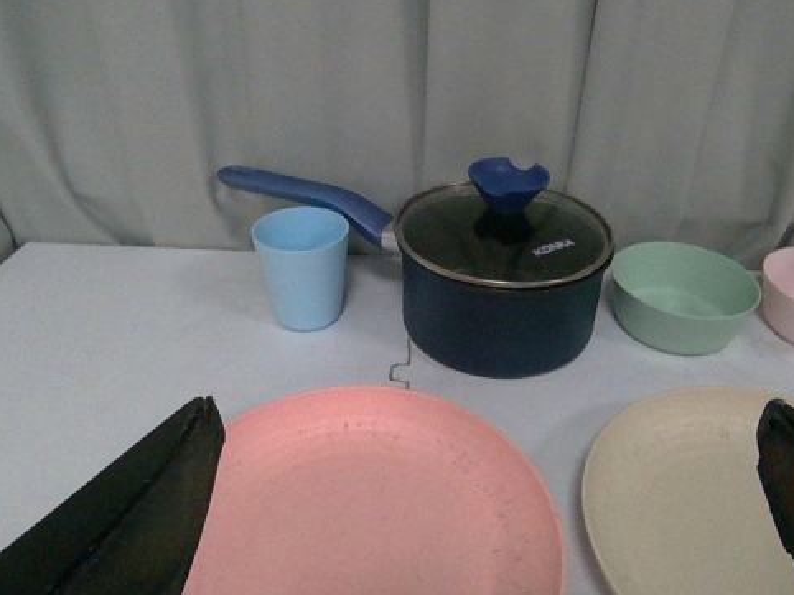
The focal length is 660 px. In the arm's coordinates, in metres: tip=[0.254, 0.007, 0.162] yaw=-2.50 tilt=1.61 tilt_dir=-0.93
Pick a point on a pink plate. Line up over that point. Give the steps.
Pink plate: pixel (378, 520)
Where the gripper would land: below the image
Gap right in the image ≈ -0.022 m
Gap up in the image ≈ 0.193 m
Image right, in the arm's axes = (cos(yaw), sin(yaw)) = (cos(-2.50), sin(-2.50)) = (-0.801, -0.598)
Image up, in the arm's axes = (-sin(yaw), cos(yaw)) = (0.598, -0.801)
Move = gap right × image right + gap up × image up = -0.022 × (-0.801, -0.598) + 0.193 × (0.598, -0.801) = (0.133, -0.141) m
Target = tip + move = (0.254, 0.007) + (0.133, -0.141) = (0.387, -0.134) m
Distance to move = √(0.133² + (-0.141)²) = 0.194 m
Lined up before the move (within 0.02 m)? 0.194 ≥ 0.02, so no
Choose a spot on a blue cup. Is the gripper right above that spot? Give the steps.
Blue cup: pixel (315, 259)
Where the gripper would land: below the image
Gap right in the image ≈ -0.078 m
Gap up in the image ≈ 0.367 m
Image right, in the arm's axes = (cos(yaw), sin(yaw)) = (cos(-2.50), sin(-2.50)) = (-0.801, -0.598)
Image up, in the arm's axes = (-sin(yaw), cos(yaw)) = (0.598, -0.801)
Move = gap right × image right + gap up × image up = -0.078 × (-0.801, -0.598) + 0.367 × (0.598, -0.801) = (0.282, -0.247) m
Target = tip + move = (0.254, 0.007) + (0.282, -0.247) = (0.536, -0.240) m
Distance to move = √(0.282² + (-0.247)²) = 0.375 m
Lined up (within 0.02 m)? 0.375 ≥ 0.02, so no
